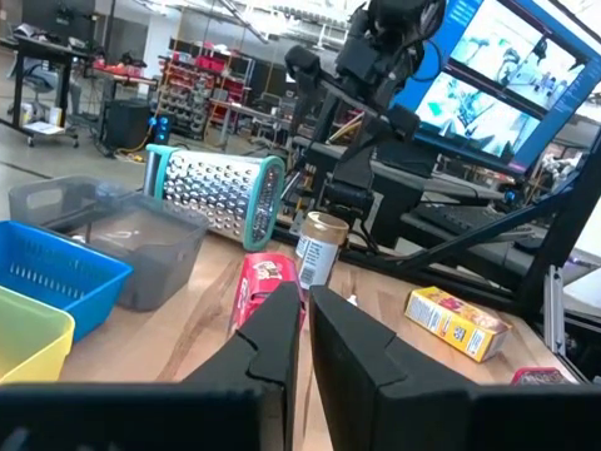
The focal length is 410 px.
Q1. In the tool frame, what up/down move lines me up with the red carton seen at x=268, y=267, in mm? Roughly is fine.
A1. down by 82 mm

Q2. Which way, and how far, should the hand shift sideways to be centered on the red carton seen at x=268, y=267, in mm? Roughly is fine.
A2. left by 10 mm

